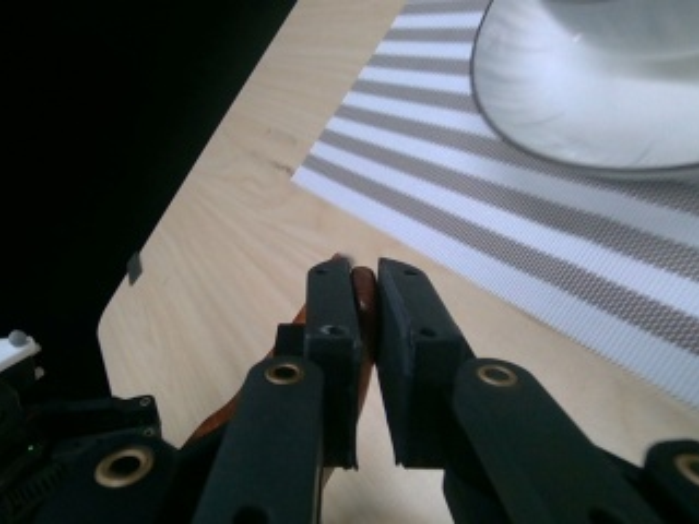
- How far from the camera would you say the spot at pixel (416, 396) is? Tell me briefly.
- Approximately 7.7 cm.
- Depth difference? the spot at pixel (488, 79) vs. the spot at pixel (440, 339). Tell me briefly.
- Approximately 15.7 cm.
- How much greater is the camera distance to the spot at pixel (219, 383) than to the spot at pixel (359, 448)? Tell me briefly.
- Close to 9.5 cm.
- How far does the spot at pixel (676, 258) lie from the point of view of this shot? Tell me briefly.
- Its depth is about 17.8 cm.
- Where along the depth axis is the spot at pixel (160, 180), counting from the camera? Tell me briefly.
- The depth is 59.9 cm.
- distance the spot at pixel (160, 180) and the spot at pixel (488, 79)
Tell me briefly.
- Roughly 48.2 cm in a straight line.
